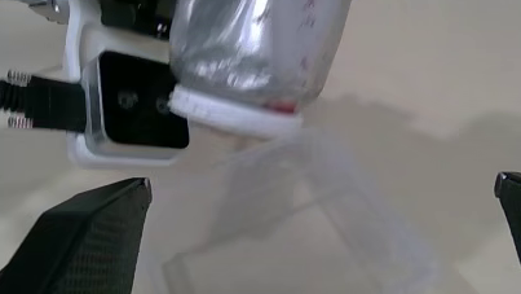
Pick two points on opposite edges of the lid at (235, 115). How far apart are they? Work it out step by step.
Physical span ≈ 4.0 cm
Opposite edges: (171, 101), (296, 130)
Span in the image = √((296 - 171)² + (130 - 101)²) = 128 px
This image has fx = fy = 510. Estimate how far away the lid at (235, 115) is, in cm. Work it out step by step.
Distance from the camera = focal length × physical span / span in the image = 510 × 4.0 / 128 = 15.9 cm
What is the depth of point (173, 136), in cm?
21.1
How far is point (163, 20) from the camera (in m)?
0.219
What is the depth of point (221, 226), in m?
0.273
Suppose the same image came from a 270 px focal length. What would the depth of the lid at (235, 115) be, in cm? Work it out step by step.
Distance from the camera = focal length × physical span / span in the image = 270 × 4.0 / 128 = 8.4 cm
